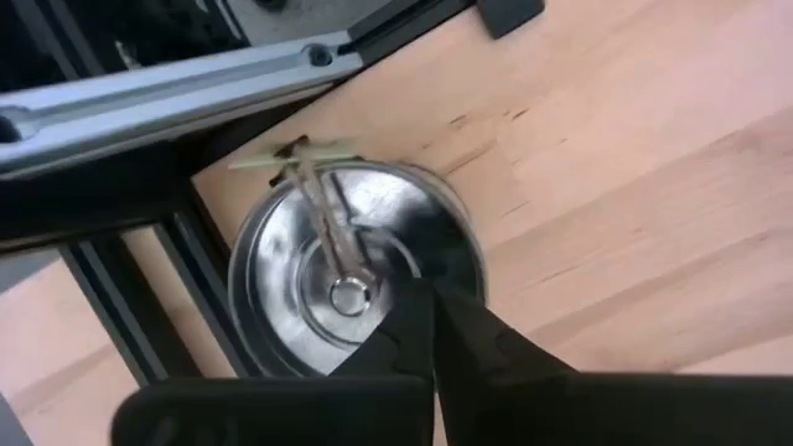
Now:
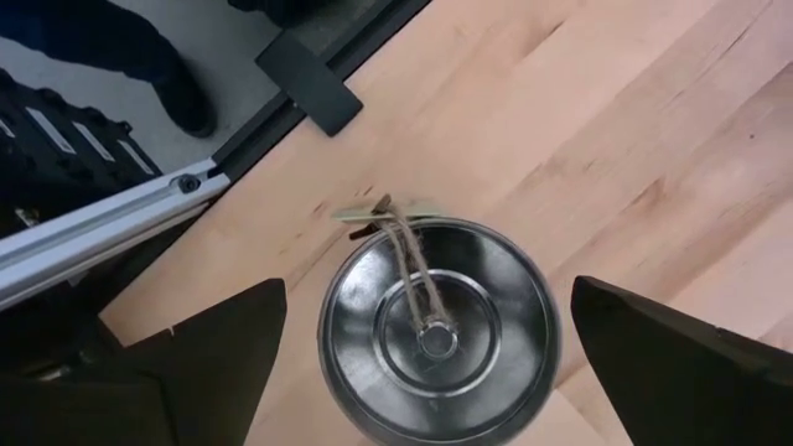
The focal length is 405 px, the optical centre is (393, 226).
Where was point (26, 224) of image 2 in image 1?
[125, 63]
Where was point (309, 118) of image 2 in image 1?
[475, 8]
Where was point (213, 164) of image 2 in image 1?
[348, 39]
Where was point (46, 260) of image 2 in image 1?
[168, 107]
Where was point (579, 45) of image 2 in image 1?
out of view
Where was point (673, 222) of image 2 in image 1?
out of view
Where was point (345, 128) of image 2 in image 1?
[515, 31]
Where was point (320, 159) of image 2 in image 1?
[474, 62]
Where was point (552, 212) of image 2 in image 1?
[726, 192]
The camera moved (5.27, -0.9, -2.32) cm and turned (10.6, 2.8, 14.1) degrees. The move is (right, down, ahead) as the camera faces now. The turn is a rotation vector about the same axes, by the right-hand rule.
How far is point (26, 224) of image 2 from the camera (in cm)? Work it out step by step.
Match in image 1: (125, 63)
Lens distortion: small
Corrected for the turn = (125, 63) rotated by (-10.6, -2.8, -14.1) degrees = (85, 211)
Shift in x = 85 - 26 = 59 px
Pixels from centre = 85 - 393 = -308 px
Depth = (focal length · move right - pixels from centre · move ahead) / shift = (405 · 5.27 - (-308) · (-2.32)) / 59 = (2134.35 - 714.56) / 59 = 1419.79 / 59 = 24.1 cm
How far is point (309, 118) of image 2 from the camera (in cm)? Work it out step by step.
Match in image 1: (475, 8)
Lens distortion: small
Corrected for the turn = (475, 8) rotated by (-10.6, -2.8, -14.1) degrees = (407, 87)
Shift in x = 407 - 309 = 98 px
Pixels from centre = 407 - 393 = 14 px
Depth = (focal length · move right - pixels from centre · move ahead) / shift = (405 · 5.27 - 14 · (-2.32)) / 98 = (2134.35 - (-32.48)) / 98 = 2166.83 / 98 = 22.1 cm
